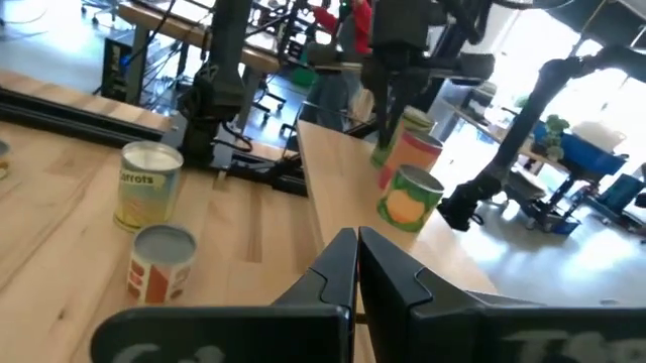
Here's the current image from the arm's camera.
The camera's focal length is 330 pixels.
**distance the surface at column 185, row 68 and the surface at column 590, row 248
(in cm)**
approx 431.8 cm

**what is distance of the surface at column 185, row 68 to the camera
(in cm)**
Depth: 274.6 cm.

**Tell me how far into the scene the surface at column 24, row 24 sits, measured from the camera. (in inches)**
It's about 115.7 in away.

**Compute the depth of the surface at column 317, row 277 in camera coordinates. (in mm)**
About 70 mm.

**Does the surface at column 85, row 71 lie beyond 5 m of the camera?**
no

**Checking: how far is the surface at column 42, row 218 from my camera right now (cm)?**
It's about 37.8 cm away.

